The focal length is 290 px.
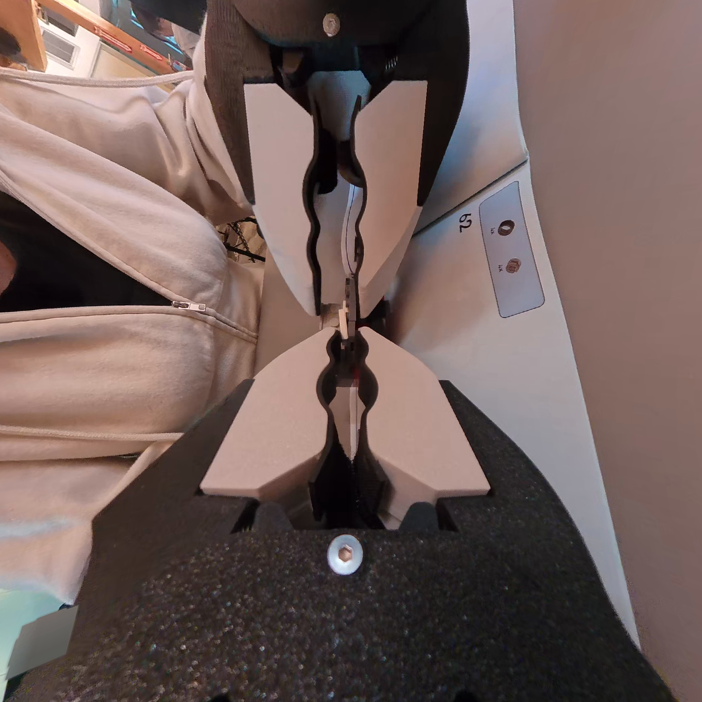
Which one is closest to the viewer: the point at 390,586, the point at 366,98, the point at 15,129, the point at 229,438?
the point at 390,586

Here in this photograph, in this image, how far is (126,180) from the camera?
0.291m

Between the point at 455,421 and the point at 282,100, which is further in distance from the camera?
the point at 282,100

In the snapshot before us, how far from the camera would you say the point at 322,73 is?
0.415 feet

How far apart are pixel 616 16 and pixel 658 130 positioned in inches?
2.07

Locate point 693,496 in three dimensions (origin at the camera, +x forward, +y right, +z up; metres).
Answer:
(0.074, 0.086, -0.037)

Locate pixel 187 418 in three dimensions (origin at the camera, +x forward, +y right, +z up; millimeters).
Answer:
(295, -164, -68)

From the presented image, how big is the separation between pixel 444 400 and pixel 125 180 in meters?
0.371

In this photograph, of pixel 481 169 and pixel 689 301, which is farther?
pixel 481 169

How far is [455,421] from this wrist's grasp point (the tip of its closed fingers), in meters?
0.076

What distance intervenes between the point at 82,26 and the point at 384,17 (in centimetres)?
591.5

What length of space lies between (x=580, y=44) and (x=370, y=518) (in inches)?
8.81

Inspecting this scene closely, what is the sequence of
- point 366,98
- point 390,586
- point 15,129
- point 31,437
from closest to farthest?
point 390,586 < point 366,98 < point 31,437 < point 15,129

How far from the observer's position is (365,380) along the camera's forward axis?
0.342ft

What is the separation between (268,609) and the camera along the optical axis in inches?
1.72

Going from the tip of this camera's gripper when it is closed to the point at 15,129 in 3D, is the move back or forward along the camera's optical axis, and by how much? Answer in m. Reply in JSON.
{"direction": "forward", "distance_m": 0.107}

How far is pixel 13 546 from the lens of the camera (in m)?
0.210

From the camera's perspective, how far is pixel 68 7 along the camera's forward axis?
325.6 centimetres

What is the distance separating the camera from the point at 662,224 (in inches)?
3.41

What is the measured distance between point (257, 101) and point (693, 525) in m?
0.187

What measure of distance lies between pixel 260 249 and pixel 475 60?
2329 millimetres

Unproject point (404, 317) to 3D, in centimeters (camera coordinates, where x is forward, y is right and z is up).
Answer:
(16.7, 3.1, 1.9)

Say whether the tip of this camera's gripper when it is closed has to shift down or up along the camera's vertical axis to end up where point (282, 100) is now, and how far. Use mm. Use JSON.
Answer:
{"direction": "up", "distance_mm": 86}

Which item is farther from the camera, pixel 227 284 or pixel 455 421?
pixel 227 284

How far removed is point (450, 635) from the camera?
42mm

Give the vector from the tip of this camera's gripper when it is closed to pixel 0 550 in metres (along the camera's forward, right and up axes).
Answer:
(0.065, -0.247, -0.150)

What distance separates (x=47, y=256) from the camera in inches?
9.65
